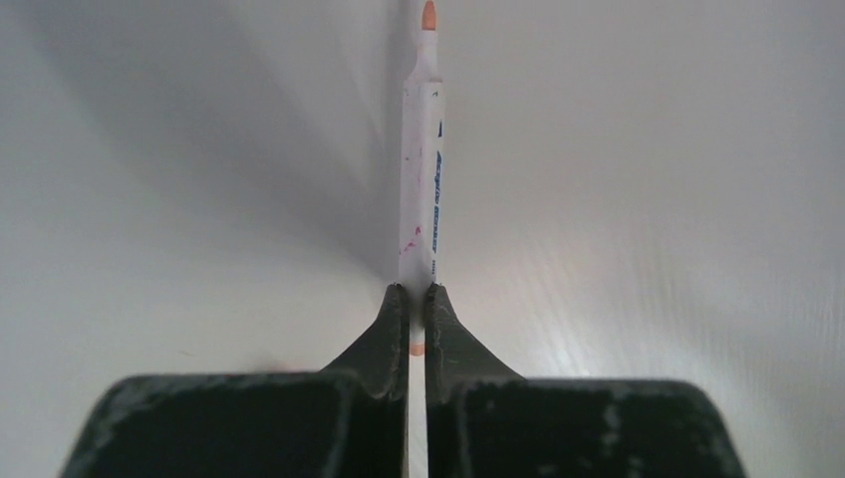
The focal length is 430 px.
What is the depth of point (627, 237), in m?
0.173
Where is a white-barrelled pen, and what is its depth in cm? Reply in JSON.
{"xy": [423, 105], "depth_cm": 12.6}
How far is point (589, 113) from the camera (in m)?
0.148
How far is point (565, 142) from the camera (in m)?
0.150
